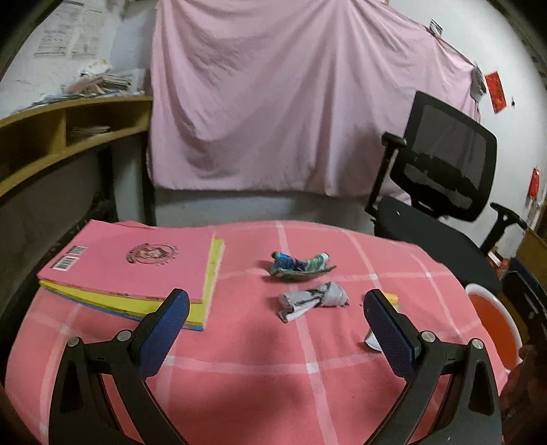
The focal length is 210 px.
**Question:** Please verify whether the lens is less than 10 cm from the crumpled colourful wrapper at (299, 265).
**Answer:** no

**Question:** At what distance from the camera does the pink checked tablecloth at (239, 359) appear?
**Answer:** That's 12.8 cm.

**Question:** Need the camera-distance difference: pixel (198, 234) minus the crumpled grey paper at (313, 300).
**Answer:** 7.9 cm behind.

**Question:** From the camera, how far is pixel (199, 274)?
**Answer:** Roughly 17.9 cm.

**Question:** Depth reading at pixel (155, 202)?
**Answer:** The depth is 96.5 cm.

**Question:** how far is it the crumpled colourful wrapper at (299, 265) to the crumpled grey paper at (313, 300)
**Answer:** Approximately 3.8 cm.

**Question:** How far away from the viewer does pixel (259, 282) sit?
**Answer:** Roughly 20.0 cm from the viewpoint.

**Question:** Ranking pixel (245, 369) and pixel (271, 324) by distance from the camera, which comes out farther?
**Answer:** That would be pixel (271, 324).

